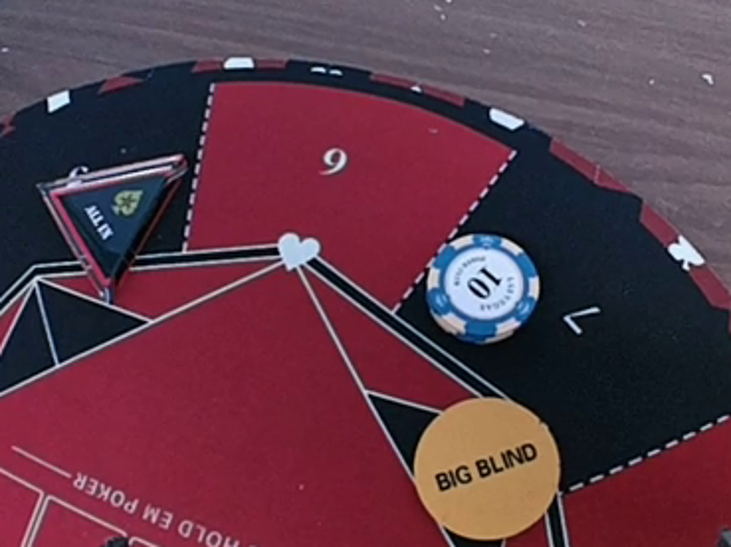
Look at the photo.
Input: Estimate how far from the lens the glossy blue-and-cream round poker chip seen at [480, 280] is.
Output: 239mm.
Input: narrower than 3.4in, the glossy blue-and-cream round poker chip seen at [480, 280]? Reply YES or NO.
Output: YES.
